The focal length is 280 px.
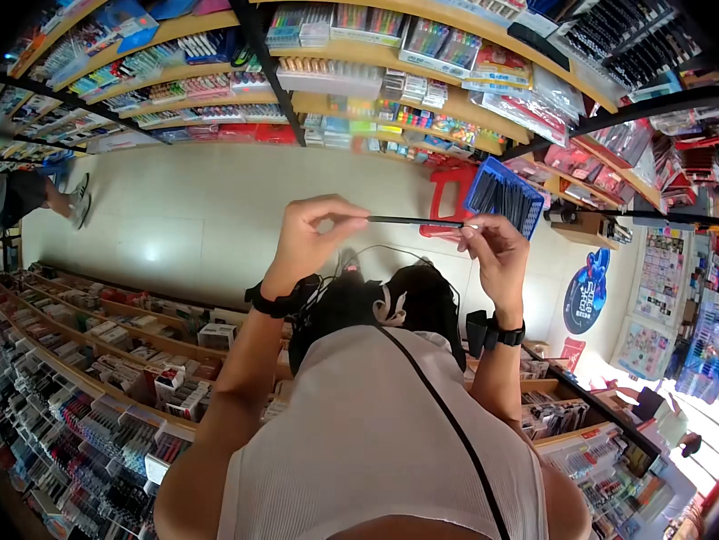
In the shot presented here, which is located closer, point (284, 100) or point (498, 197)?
point (284, 100)

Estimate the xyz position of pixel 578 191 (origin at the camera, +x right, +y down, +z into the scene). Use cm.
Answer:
(125.7, -47.8, 118.0)

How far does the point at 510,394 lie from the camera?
34.6 cm

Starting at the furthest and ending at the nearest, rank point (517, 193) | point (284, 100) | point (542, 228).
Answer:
1. point (542, 228)
2. point (517, 193)
3. point (284, 100)

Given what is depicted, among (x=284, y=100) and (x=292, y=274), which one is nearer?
(x=292, y=274)

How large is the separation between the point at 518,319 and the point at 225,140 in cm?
143.6

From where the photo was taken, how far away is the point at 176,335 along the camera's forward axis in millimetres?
1086

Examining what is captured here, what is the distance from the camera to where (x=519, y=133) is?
0.759 metres

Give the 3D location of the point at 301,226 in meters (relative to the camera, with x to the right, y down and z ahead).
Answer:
(-0.066, -0.051, 0.313)

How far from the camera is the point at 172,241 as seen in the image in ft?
4.544

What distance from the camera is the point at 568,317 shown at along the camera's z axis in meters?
1.730

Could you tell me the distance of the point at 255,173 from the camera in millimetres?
1299

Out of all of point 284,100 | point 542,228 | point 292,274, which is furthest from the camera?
point 542,228

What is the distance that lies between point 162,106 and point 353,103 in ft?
2.611

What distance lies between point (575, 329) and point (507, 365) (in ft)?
7.095

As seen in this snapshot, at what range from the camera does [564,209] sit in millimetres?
1331

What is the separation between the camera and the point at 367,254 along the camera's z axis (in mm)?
1434

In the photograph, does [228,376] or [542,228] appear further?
[542,228]

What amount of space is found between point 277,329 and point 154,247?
5.278 ft

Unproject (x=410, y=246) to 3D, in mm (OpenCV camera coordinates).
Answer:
(280, -128, 1498)

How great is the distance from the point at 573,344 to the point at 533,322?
0.655 meters

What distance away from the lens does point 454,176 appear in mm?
1273

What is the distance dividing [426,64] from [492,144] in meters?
0.555
